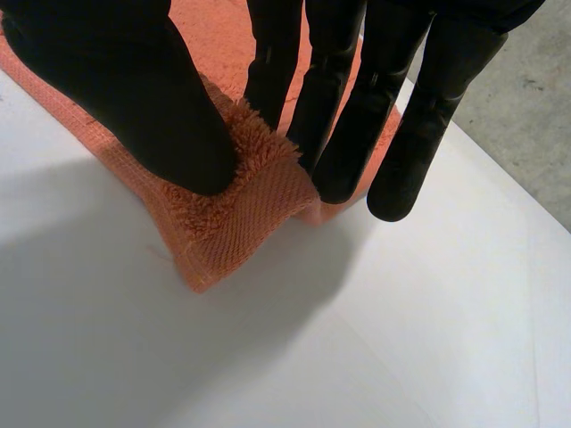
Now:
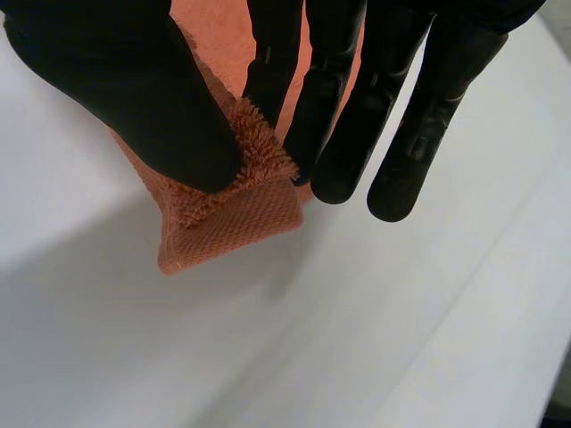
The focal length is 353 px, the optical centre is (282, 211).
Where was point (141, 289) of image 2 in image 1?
out of view
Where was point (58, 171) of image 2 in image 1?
out of view
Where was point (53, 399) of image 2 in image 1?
out of view
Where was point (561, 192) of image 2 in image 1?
[554, 280]
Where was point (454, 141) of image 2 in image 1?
[419, 215]
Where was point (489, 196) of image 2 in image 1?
[491, 293]
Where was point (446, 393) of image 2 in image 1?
out of view
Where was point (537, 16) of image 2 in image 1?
hidden
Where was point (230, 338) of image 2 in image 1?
out of view
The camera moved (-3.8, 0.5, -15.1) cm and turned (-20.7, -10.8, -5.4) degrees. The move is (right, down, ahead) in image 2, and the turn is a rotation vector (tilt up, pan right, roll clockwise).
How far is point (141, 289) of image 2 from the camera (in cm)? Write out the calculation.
Match in image 1: out of view, so can't triangulate
Depth ≈ 18.1 cm
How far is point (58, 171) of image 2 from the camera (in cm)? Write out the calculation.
Match in image 1: out of view, so can't triangulate
Depth ≈ 17.6 cm
